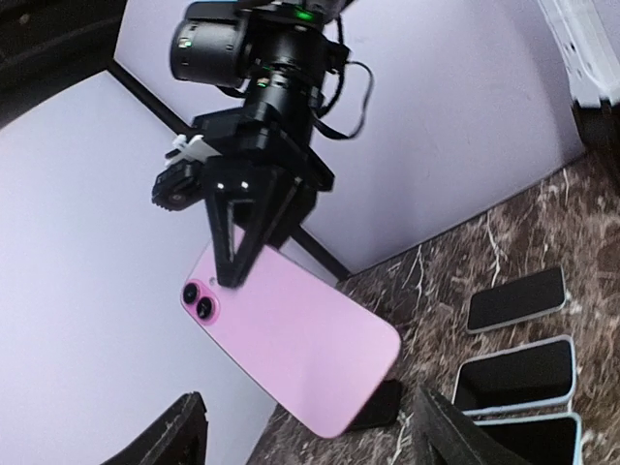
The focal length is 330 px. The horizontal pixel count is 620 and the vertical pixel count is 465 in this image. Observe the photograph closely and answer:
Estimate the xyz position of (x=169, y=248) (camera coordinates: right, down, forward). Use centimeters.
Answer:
(-30.4, 3.3, 72.0)

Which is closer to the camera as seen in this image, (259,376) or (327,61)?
(259,376)

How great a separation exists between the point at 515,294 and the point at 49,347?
791mm

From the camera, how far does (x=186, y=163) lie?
9.63 inches

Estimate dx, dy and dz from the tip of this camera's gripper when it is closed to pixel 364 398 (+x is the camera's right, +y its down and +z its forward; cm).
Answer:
(2.8, 2.6, 5.5)

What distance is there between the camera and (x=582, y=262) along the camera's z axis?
312 mm

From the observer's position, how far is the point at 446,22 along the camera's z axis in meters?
0.440

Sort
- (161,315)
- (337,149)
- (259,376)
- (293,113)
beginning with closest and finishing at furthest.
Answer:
(259,376), (293,113), (161,315), (337,149)

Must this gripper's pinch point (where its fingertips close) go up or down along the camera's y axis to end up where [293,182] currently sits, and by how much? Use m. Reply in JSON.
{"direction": "up", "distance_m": 0.085}

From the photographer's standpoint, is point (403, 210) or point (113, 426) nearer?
point (113, 426)

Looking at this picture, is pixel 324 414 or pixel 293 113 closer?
pixel 324 414

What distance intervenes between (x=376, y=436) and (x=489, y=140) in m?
0.541

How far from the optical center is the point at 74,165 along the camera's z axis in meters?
0.648

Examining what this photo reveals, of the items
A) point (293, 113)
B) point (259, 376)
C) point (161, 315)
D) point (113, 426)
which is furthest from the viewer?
point (161, 315)

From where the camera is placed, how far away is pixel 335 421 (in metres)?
0.149

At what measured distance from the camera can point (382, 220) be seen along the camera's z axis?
2.599 feet

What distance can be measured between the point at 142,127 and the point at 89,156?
176 millimetres

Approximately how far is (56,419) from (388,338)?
2.141 ft

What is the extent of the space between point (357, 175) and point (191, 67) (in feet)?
1.829

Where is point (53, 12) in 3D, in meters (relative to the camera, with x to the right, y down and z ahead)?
(-2.141, -1.911, 1.850)

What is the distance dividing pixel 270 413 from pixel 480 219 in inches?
24.07

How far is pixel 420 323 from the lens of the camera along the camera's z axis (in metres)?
0.514

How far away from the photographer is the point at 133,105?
0.801m

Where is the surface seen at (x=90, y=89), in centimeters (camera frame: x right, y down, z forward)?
(-59.1, -40.3, 73.9)

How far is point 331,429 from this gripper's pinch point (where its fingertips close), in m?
0.072

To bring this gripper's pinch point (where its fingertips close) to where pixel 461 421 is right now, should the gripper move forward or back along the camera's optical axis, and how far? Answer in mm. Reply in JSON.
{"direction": "back", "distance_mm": 25}

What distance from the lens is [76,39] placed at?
2.180 meters
